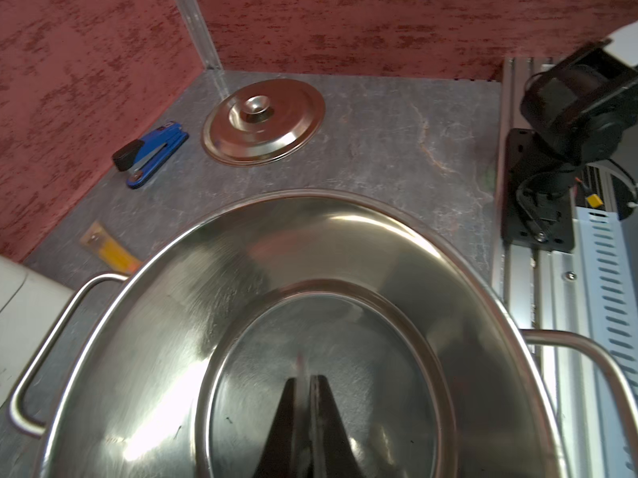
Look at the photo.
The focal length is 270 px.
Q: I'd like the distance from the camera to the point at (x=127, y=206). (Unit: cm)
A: 48.0 cm
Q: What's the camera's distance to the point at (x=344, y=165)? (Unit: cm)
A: 45.8 cm
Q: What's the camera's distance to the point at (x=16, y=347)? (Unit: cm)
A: 32.9 cm
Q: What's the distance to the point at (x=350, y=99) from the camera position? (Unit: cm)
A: 55.2 cm
